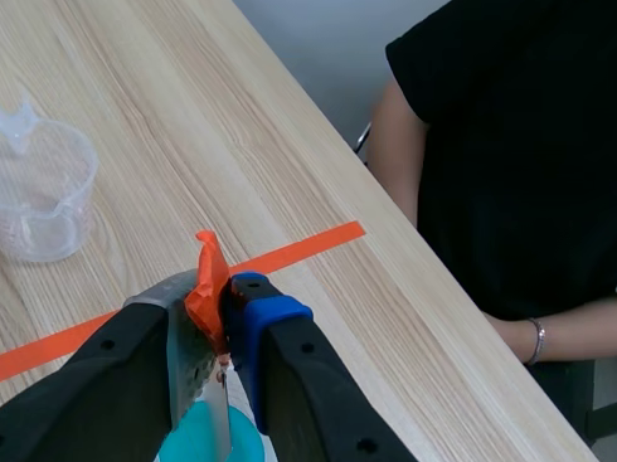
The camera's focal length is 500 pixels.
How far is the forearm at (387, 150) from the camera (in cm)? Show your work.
Real size ≈ 7.9 cm
Endpoints: (368, 148), (423, 155)
Apparent size = √((423 - 368)² + (155 - 148)²) = 55 px
Depth = focal length · real size / apparent size = 500 · 7.9 / 55 = 71.8 cm
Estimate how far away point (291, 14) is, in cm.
85.8
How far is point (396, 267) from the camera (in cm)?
52.0
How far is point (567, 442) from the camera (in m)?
0.470
